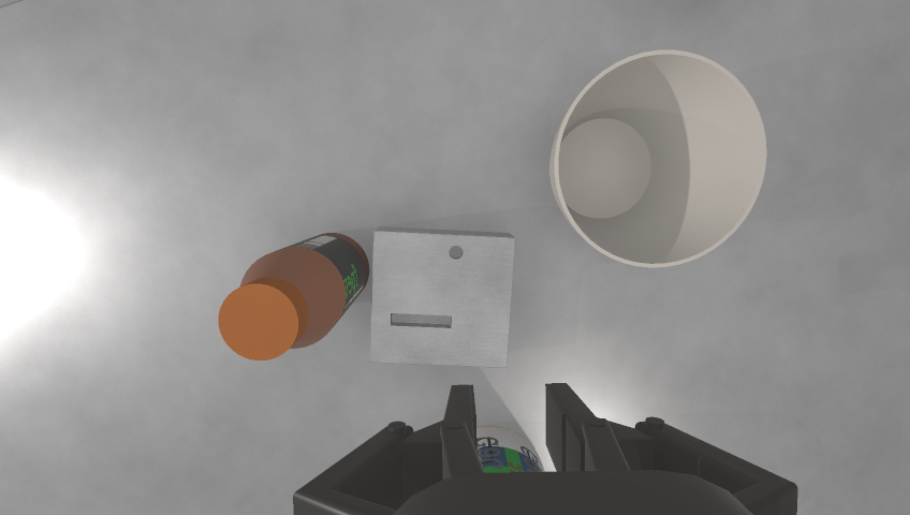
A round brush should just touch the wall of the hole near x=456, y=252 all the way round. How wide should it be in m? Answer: 0.008
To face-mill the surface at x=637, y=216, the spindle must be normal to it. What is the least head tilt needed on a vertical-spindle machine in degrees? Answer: 77
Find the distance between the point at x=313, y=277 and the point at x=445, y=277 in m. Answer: 0.085
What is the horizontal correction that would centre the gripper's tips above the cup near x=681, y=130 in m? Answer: 0.115
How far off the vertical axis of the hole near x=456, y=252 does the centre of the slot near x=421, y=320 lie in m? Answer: 0.044
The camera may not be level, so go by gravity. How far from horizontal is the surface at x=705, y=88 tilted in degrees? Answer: 81
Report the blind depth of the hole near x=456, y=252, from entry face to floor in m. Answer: 0.006
